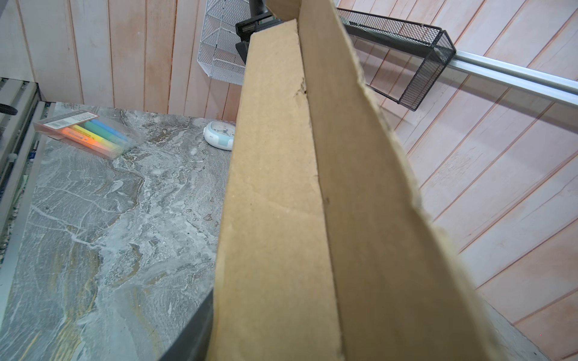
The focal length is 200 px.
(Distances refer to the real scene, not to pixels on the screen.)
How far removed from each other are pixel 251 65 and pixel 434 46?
41.5 centimetres

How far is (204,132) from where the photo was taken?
1.739 ft

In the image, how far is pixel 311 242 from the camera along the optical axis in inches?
2.97

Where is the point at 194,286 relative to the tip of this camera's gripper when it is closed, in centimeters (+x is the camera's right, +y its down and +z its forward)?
(-9.9, 7.9, 16.0)

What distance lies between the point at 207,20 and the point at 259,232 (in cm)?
64.6

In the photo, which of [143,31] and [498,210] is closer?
[498,210]

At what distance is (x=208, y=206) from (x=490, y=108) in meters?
0.621

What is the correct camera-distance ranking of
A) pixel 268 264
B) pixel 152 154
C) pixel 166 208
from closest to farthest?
pixel 268 264 → pixel 166 208 → pixel 152 154

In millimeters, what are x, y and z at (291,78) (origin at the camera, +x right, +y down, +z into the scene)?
(11, -62, 137)

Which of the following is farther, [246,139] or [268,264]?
[246,139]

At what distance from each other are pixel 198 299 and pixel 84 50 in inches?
23.75

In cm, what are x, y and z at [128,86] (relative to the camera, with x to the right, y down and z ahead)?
(-40.7, -23.3, 56.6)

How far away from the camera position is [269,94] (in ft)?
0.438

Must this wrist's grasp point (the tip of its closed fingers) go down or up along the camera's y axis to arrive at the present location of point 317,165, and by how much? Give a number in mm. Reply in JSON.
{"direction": "up", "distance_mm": 55}

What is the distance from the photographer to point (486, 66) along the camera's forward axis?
41.4cm

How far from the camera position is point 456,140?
18.92 inches

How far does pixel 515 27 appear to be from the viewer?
16.01 inches

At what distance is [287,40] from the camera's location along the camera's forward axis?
0.170 m

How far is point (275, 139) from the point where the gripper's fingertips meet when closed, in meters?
0.071

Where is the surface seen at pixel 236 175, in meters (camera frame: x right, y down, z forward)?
(-0.019, 0.000, 0.103)

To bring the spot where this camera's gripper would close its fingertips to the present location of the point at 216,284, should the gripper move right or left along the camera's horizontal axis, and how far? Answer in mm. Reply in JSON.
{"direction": "left", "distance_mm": 21}

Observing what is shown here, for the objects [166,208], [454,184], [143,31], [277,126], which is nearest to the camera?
[277,126]

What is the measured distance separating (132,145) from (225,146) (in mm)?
198

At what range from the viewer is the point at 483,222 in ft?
1.472

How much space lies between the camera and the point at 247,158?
0.352 ft

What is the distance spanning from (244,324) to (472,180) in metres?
0.608
